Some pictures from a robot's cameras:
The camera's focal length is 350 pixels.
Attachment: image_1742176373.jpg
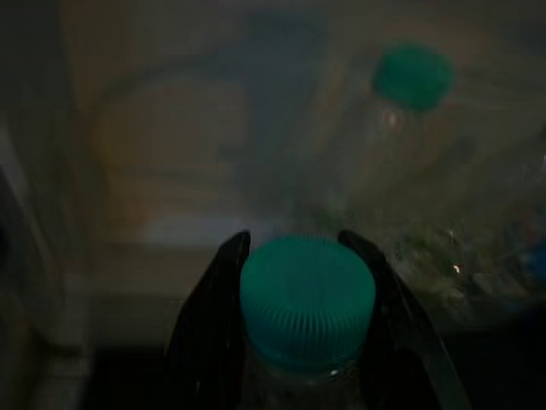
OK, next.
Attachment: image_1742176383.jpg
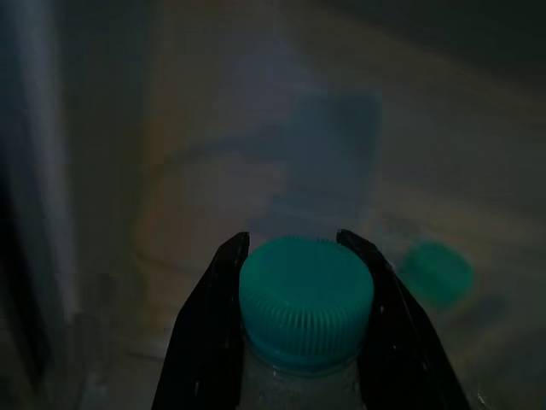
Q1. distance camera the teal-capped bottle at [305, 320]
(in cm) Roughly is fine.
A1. The distance from the camera to the teal-capped bottle at [305, 320] is 6 centimeters.

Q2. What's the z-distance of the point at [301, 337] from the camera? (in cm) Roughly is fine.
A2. The estimated depth of the point at [301, 337] from the camera is 6 centimeters.

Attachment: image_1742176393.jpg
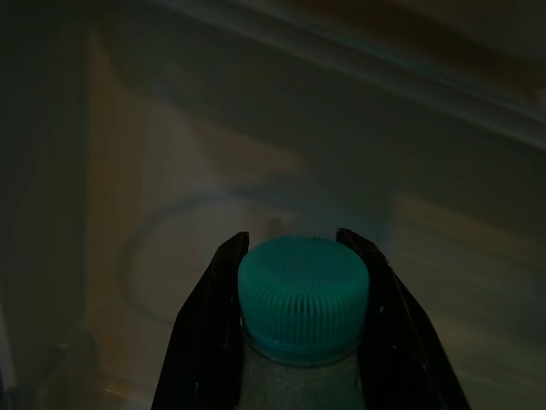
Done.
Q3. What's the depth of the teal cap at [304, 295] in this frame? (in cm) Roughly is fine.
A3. The distance between the lens and the teal cap at [304, 295] is 7 centimeters.

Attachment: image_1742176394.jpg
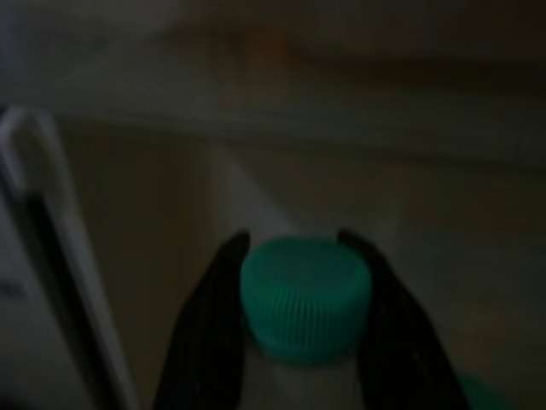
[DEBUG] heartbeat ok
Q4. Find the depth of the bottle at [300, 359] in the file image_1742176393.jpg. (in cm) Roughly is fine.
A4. The bottle at [300, 359] in the file image_1742176393.jpg lies at roughly 7 centimeters from the camera.

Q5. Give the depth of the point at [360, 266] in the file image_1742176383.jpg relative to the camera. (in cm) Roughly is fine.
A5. The camera depth at the point at [360, 266] in the file image_1742176383.jpg is 8 centimeters.

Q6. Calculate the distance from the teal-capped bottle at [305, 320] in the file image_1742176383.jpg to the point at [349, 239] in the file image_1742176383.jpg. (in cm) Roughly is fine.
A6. In the real scene, the teal-capped bottle at [305, 320] in the file image_1742176383.jpg and the point at [349, 239] in the file image_1742176383.jpg are separated by 3 centimeters, point to point.

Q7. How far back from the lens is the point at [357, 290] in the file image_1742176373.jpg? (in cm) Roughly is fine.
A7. The point at [357, 290] in the file image_1742176373.jpg is at a depth of 7 centimeters.

